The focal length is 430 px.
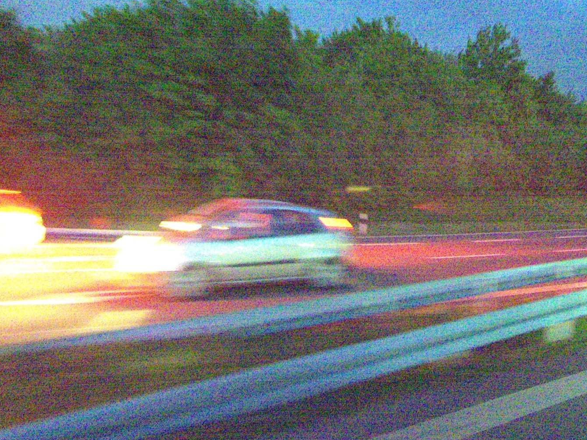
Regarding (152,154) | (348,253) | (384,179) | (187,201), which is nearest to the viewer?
(348,253)

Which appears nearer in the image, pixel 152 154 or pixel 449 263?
pixel 449 263

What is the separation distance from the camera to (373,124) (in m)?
27.1

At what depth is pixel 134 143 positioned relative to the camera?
21.9 m

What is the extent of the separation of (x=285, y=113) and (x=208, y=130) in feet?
16.9

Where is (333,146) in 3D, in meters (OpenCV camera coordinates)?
(2.64, -4.65, 28.28)

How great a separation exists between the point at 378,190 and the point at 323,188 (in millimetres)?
3572

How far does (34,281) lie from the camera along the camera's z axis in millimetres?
7239

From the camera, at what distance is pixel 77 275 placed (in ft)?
25.8

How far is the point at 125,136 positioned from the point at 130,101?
9.49 feet

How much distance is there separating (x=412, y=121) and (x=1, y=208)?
25500 mm

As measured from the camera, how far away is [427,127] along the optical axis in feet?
99.2

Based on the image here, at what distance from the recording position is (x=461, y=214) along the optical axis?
96.3ft

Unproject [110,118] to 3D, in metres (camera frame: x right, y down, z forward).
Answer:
(-9.32, -4.98, 21.99)

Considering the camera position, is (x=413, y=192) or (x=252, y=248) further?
(x=413, y=192)

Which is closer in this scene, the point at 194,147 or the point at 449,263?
the point at 449,263

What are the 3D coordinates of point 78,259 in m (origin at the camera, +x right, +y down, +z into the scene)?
(-4.77, 0.83, 9.67)

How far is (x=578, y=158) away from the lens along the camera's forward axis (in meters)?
43.3

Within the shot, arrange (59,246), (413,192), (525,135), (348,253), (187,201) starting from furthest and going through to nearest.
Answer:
(525,135), (413,192), (187,201), (59,246), (348,253)

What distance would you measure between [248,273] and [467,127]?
36320mm

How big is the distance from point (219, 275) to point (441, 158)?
82.6ft

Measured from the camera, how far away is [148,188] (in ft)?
75.1

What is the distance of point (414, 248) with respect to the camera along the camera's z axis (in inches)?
577
